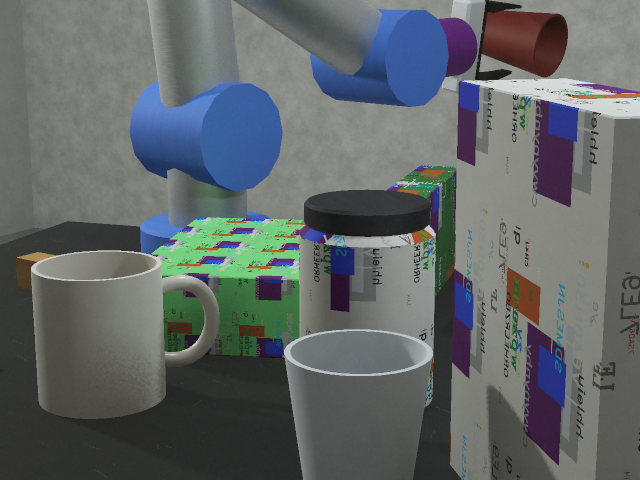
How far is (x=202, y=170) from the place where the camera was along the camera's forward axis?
103.5cm

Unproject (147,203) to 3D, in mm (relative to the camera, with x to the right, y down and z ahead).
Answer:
(-610, -129, 3982)

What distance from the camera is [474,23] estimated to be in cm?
131.0

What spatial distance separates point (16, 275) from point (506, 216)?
2.093 ft

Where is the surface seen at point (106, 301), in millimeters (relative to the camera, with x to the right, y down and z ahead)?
(-129, 37, 679)

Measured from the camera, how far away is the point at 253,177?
1068mm

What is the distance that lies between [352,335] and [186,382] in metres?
0.202

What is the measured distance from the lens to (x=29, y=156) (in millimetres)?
4205

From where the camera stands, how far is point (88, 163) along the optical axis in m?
4.078

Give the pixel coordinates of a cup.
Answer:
(521, 37)

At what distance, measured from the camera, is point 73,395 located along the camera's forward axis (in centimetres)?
69.1

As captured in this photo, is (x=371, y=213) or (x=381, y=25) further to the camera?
(x=381, y=25)

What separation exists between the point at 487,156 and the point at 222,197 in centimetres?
55.4

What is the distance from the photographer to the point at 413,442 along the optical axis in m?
0.551

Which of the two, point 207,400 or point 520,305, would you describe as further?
point 207,400

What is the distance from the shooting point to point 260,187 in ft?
12.263

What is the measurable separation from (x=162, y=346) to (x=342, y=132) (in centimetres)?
286.3

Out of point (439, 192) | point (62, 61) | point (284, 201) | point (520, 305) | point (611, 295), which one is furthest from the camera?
point (62, 61)
